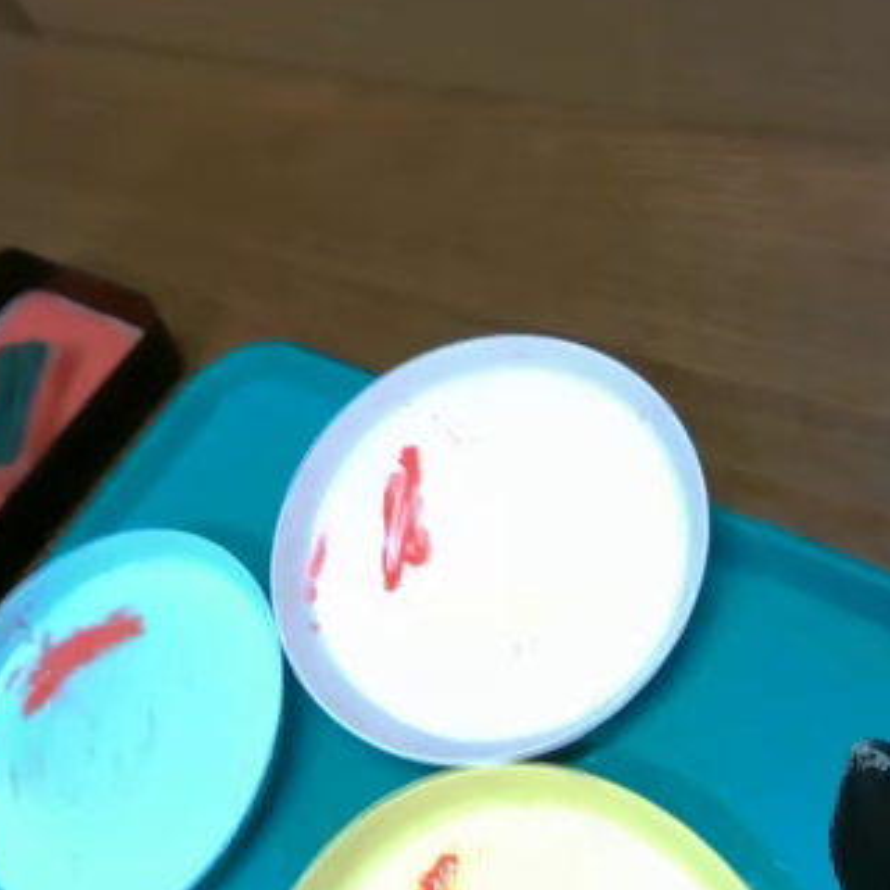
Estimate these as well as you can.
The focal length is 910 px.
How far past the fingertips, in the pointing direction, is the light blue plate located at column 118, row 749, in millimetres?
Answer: It's 237 mm.
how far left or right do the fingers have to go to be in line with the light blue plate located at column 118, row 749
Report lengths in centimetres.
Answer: Close to 12.6 cm left.
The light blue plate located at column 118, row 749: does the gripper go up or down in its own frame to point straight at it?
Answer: Move down.
